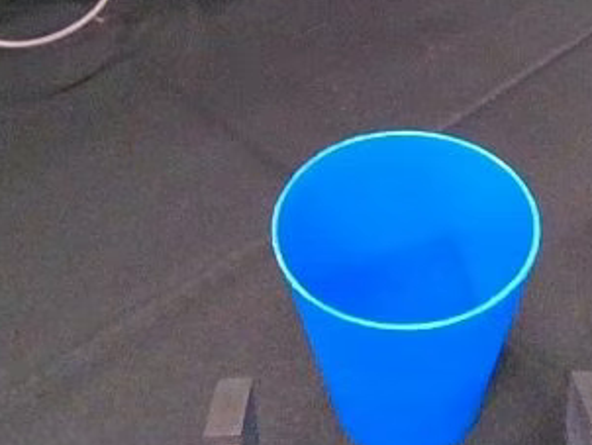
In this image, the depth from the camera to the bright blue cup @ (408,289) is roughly 24.4 cm.
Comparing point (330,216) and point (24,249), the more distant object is point (24,249).
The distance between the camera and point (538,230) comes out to 17.5 cm.
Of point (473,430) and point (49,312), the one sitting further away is point (49,312).
